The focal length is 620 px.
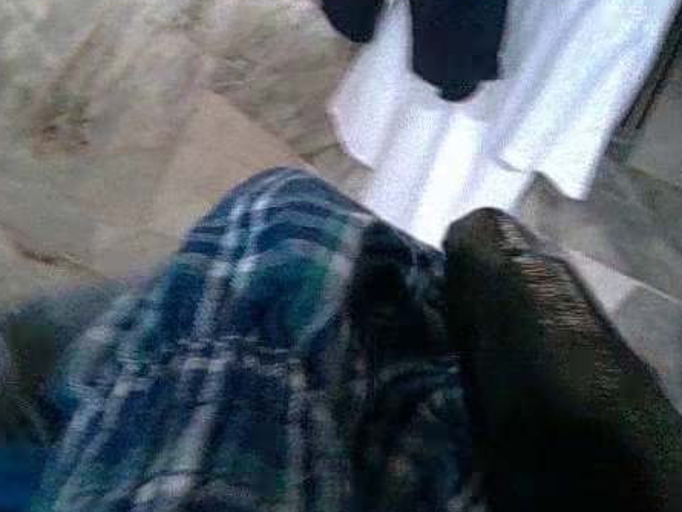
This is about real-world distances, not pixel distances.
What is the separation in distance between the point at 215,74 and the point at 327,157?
31.5 cm

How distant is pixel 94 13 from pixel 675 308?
1279mm

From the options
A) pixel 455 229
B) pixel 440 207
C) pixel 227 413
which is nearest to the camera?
pixel 227 413

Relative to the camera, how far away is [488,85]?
76.6 centimetres

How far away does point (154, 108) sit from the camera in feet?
3.808

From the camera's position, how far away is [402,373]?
88 millimetres

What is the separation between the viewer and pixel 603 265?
104.8 cm

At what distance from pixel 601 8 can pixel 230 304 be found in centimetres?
65.5

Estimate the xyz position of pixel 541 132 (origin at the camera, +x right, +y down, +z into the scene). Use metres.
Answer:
(0.233, -0.144, 0.723)

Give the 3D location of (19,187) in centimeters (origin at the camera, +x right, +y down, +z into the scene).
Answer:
(-52.8, -11.2, 100.1)

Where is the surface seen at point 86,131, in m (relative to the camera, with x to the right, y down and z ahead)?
(-0.460, -0.226, 1.101)

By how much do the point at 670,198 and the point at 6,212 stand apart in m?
1.155

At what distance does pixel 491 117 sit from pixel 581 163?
0.124m

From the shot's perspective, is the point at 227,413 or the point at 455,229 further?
the point at 455,229

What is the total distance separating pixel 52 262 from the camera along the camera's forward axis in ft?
3.045

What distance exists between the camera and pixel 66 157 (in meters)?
1.056

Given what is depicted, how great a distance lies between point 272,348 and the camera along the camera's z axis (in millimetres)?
76

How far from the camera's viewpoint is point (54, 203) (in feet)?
3.260

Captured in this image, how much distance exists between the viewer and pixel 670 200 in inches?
45.55

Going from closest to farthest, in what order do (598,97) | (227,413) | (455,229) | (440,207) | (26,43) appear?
(227,413) < (455,229) < (598,97) < (440,207) < (26,43)

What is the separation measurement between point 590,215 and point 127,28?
3.320ft

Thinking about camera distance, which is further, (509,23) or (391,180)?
(391,180)

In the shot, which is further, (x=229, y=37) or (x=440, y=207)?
(x=229, y=37)
